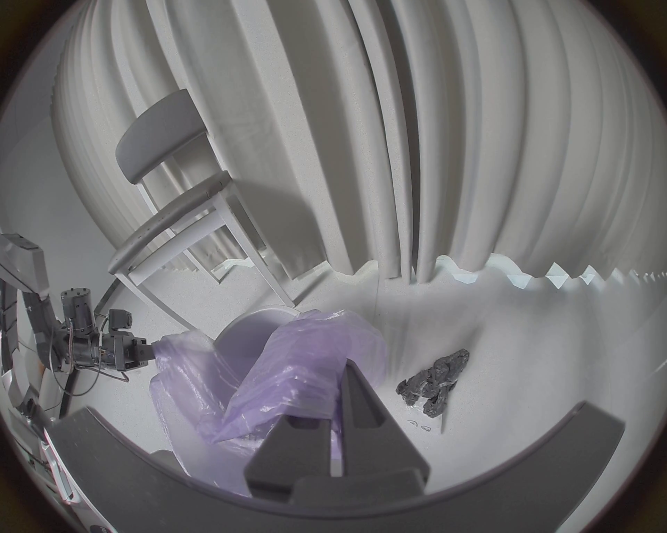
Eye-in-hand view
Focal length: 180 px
When the point at (317,167) and the point at (208,298) are compared by distance to the camera, the closer is the point at (317,167).
The distance between the lens and the point at (244,158) is 37.2 cm.
The distance between the lens and the point at (179,170) is 50.8 cm.
The distance between the lens and the point at (472,353) is 34.6 cm.
